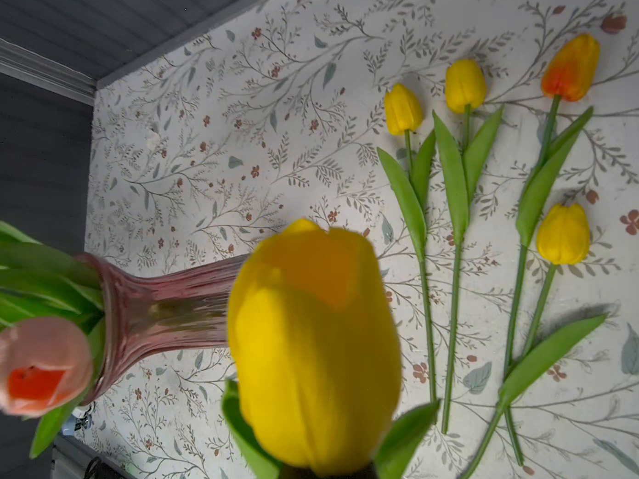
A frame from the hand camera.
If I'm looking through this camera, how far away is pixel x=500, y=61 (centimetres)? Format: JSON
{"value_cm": 27.5}
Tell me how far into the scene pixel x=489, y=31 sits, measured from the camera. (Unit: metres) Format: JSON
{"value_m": 0.274}
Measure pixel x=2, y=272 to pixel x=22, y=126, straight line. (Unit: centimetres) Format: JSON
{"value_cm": 71.2}
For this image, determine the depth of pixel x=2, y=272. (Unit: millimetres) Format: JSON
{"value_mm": 171}
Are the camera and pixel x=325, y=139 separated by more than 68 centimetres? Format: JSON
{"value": false}
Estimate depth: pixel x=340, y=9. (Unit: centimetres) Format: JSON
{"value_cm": 36.5}
